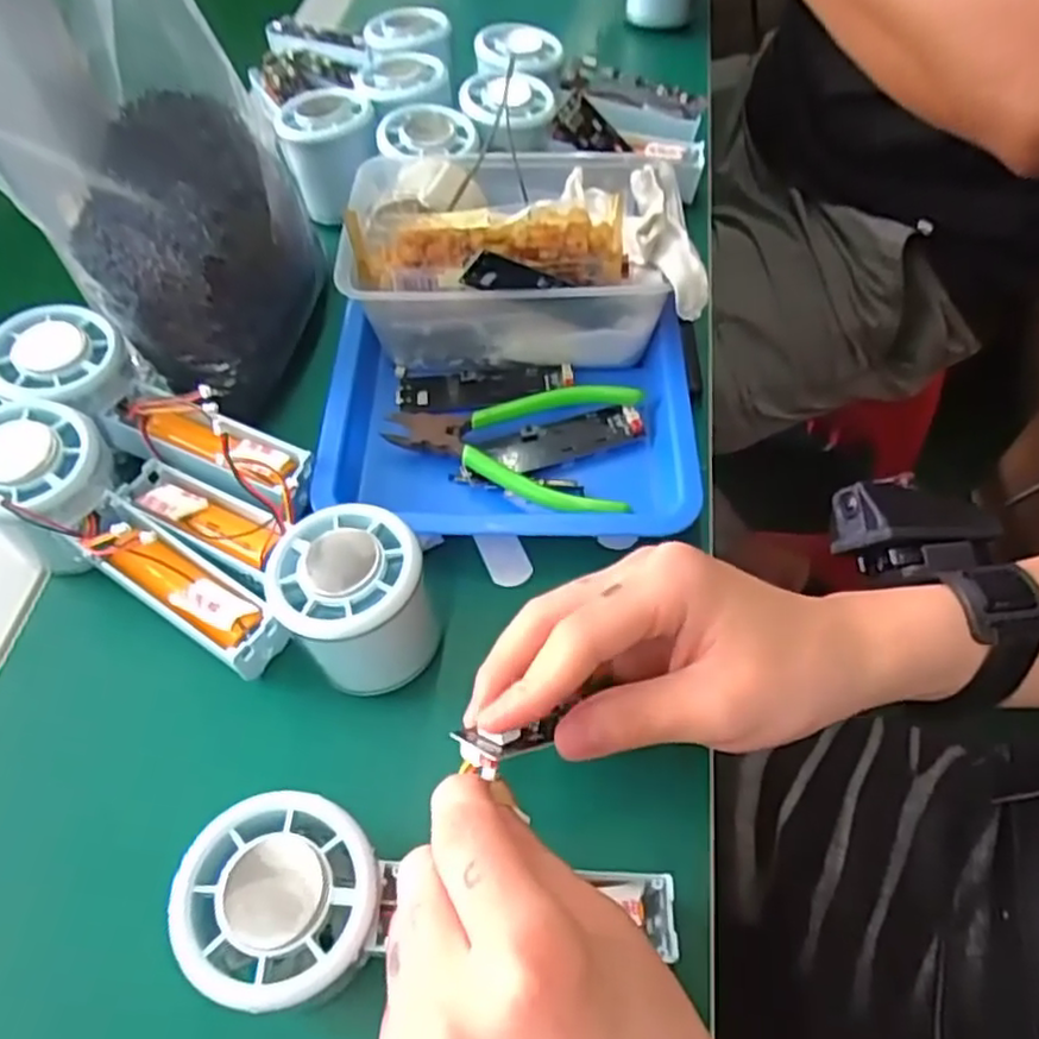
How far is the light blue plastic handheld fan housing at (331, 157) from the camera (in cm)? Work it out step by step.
Opposite edges: (326, 88), (326, 226)
Actual span across the view ~ 8.2 cm
Apparent span = 226 - 88 = 138 px
Focal length ~ 780 px
Depth = focal length * actual span / apparent span = 780 * 8.2 / 138 = 46.3 cm
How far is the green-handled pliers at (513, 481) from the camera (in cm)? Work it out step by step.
Opposite edges: (387, 438), (642, 394)
Actual span across the view ~ 12.6 cm
Apparent span = sqrt((642 - 387)**2 + (438 - 394)**2) = 259 px
Depth = focal length * actual span / apparent span = 780 * 12.6 / 259 = 37.9 cm
